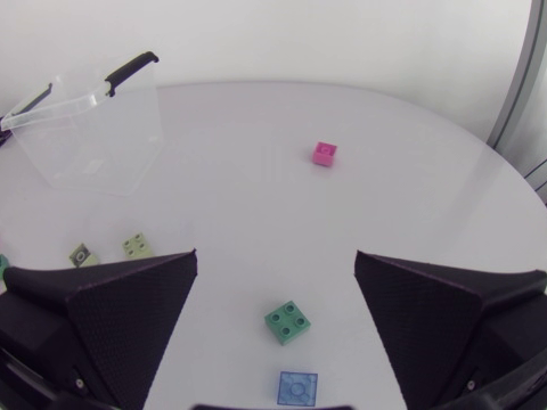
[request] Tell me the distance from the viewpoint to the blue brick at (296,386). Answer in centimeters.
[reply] Around 17.9 centimeters
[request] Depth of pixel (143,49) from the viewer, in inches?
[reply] Around 22.0 inches
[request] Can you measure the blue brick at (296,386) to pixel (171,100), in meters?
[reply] Around 0.629 meters
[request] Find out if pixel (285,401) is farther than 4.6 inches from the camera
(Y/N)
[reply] Y
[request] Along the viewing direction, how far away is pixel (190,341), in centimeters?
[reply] Around 22.4 centimeters
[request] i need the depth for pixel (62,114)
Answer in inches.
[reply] Around 8.3 inches
